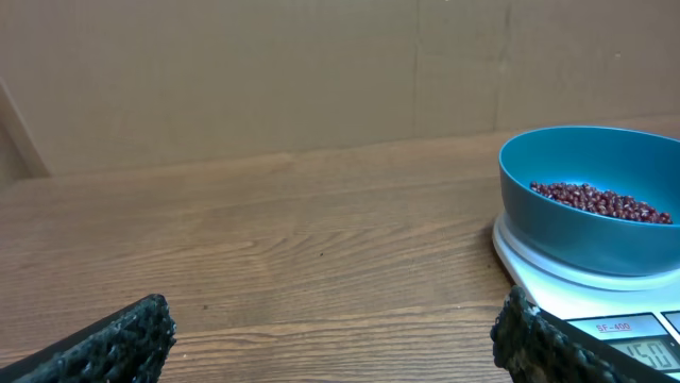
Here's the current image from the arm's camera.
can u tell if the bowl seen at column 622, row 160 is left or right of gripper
right

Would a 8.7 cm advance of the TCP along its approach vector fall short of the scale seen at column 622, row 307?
Yes.

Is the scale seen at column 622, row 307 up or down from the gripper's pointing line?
down

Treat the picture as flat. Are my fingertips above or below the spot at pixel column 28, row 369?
Above.

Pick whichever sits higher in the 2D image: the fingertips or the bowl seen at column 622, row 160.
The bowl seen at column 622, row 160.

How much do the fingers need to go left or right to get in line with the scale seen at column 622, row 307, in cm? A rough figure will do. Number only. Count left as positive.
-21

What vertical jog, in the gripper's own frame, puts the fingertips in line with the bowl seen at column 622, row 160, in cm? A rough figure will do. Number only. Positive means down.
5

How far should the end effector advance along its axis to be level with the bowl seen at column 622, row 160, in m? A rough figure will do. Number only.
0.24

